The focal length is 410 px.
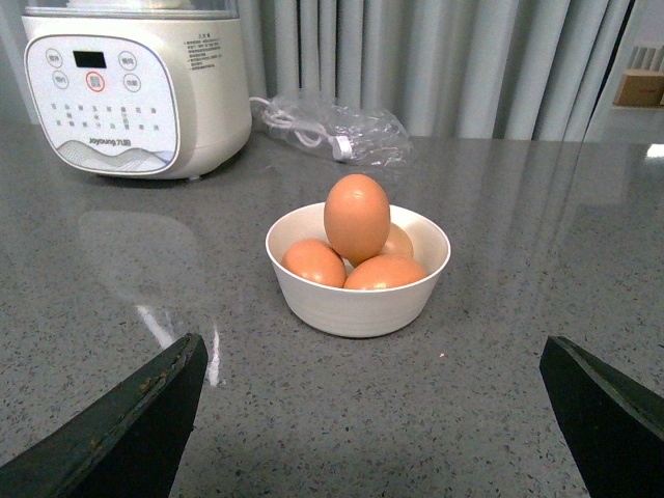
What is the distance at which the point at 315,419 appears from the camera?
0.672 ft

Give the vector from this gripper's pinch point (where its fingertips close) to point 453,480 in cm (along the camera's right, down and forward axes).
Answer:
(4.5, 7.7, 8.0)

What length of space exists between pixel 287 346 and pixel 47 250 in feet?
0.778

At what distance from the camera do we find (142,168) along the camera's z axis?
0.425 meters

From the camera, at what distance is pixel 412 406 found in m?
0.213

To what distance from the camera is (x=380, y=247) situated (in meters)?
0.266

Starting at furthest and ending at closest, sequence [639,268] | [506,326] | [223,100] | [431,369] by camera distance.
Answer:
[223,100], [639,268], [506,326], [431,369]

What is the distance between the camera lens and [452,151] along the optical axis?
23.59 inches

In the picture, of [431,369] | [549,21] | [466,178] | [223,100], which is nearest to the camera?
[431,369]

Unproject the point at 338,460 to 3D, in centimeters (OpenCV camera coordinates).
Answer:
(0.3, 9.4, 18.7)

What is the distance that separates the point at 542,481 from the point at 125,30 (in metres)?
0.448

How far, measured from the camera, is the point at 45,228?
372 millimetres

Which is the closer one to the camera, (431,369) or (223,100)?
(431,369)

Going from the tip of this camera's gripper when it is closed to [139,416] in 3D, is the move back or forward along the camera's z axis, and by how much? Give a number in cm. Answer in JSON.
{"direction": "back", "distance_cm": 2.9}

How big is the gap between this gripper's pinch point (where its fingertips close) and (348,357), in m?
0.146

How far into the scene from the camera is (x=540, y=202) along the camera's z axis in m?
0.448

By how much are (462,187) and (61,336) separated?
41.4cm

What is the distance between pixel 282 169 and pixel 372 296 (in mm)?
333

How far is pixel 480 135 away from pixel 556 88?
4.93 inches

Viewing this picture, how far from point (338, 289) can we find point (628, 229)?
0.332 meters

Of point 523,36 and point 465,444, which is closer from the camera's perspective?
point 465,444

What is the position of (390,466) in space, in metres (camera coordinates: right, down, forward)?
(0.026, 0.095, 0.185)

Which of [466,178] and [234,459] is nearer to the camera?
[234,459]

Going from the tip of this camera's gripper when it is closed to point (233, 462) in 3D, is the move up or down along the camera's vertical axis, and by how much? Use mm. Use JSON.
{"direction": "down", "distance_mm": 72}

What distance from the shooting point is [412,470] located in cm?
18.4

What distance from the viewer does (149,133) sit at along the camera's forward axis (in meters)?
0.407

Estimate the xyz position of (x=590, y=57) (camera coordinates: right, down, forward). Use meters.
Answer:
(0.374, -0.285, 0.593)
